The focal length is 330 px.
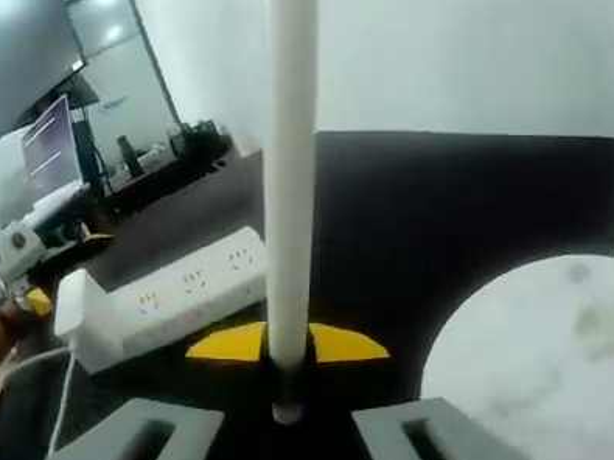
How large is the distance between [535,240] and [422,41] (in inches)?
13.83

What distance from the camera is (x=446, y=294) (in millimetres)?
197

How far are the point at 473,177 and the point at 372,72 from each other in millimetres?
322

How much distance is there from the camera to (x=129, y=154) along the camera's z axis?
1408 millimetres

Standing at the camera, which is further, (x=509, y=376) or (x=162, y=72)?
(x=162, y=72)

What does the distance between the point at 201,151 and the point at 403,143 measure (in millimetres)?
1199

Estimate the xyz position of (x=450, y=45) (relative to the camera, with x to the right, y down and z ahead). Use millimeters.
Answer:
(203, -244, 370)

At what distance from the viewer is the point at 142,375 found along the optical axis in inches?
8.46

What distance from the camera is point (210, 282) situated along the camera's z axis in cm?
25.9

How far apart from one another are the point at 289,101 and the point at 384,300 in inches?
7.11

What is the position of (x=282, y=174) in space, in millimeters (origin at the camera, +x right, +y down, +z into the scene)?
(-5, -12, 68)

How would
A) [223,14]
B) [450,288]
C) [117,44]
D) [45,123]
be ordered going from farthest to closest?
[117,44] > [223,14] > [45,123] > [450,288]

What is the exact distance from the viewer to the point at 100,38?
2113mm

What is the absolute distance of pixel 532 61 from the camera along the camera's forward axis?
28.4cm

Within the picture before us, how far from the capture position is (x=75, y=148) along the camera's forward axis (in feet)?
2.12

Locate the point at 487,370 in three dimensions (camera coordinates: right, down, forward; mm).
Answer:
(83, 68, 126)

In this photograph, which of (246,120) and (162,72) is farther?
(162,72)

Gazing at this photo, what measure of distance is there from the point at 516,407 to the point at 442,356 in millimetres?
50

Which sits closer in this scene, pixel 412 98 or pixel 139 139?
pixel 412 98

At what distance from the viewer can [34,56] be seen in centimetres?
50.5

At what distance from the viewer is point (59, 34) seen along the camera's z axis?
482 mm

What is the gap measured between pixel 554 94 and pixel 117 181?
1.77 metres

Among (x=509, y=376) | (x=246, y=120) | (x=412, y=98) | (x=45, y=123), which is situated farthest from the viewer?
(x=246, y=120)
